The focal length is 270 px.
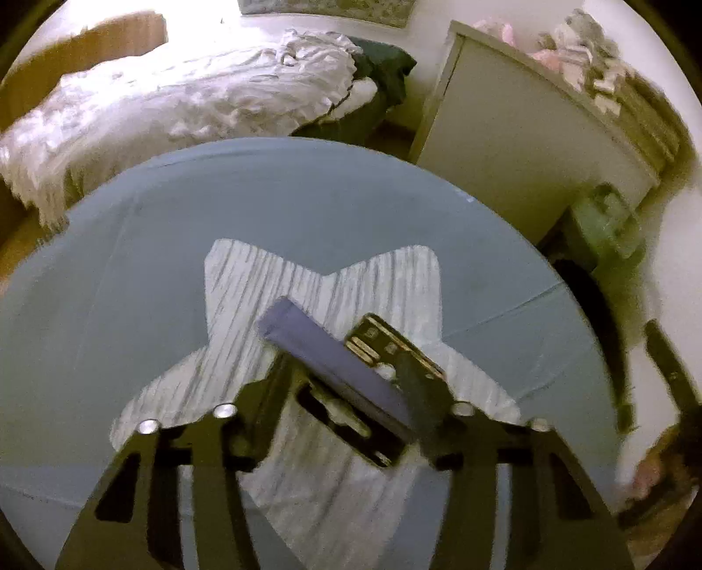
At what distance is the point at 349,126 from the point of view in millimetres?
792

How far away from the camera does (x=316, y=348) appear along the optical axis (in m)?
0.123

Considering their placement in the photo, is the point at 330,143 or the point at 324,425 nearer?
the point at 324,425

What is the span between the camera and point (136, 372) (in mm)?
105

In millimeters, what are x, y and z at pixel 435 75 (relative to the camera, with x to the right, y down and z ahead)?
(526, -1257, 1121)

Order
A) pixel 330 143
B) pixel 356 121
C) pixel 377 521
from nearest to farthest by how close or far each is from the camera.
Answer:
pixel 377 521 → pixel 330 143 → pixel 356 121

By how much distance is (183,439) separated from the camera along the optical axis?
6.1cm

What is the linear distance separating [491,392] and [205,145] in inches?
12.28

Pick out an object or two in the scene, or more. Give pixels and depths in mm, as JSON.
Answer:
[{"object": "gold-and-black packet", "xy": [395, 346], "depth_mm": 145}, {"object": "white star-shaped mat", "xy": [272, 280], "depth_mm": 152}, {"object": "white cover", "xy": [175, 96], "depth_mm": 364}, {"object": "round blue table", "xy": [131, 262], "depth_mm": 134}, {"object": "purple wrapper", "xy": [333, 359], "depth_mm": 122}]

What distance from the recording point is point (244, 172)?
19.7 cm

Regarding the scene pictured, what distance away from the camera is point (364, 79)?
87.3 centimetres

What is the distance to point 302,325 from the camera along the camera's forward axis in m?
0.126

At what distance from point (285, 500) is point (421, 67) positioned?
5.863 ft

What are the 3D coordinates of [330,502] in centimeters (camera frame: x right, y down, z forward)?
(-0.7, 9.6, 9.6)

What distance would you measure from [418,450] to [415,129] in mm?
1790

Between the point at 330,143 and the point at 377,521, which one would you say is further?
the point at 330,143

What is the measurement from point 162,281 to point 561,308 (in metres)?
0.313

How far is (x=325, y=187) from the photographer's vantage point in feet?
0.667
